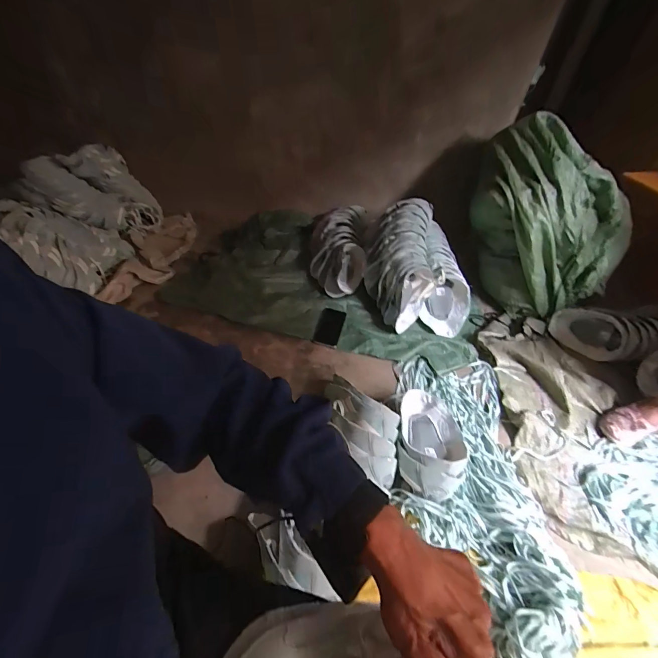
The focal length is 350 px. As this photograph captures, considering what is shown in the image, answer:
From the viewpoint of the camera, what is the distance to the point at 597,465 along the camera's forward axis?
35.00 inches

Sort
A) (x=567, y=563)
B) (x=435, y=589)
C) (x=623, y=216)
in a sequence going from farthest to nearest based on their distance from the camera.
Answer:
(x=623, y=216)
(x=567, y=563)
(x=435, y=589)

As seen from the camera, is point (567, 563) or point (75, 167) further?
point (75, 167)

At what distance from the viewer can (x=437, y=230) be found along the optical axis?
1227 millimetres

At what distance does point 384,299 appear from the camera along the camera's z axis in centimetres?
116.8

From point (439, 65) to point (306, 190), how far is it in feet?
2.268

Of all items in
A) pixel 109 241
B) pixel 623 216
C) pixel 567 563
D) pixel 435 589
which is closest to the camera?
pixel 435 589

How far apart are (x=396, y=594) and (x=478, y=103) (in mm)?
1254

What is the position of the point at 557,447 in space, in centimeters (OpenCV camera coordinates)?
(60.1, 31.0, 92.1)

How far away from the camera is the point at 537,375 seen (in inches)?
42.81

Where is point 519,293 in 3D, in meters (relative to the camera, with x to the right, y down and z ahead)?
(0.650, -0.123, 1.199)

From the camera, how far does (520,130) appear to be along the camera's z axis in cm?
99.1

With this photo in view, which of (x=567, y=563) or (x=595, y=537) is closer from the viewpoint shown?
(x=567, y=563)

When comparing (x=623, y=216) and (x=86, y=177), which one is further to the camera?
(x=86, y=177)

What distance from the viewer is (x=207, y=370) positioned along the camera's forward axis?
28.3 centimetres

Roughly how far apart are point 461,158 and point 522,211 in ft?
1.194

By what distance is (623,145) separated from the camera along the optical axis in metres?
1.632

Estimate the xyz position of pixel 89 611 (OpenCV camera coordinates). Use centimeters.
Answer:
(-15.4, 18.2, 22.6)

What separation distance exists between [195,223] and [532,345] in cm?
144.4

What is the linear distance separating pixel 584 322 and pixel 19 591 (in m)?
1.432

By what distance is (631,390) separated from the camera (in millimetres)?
1101

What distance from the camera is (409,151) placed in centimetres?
130.8

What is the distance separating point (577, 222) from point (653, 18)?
973mm
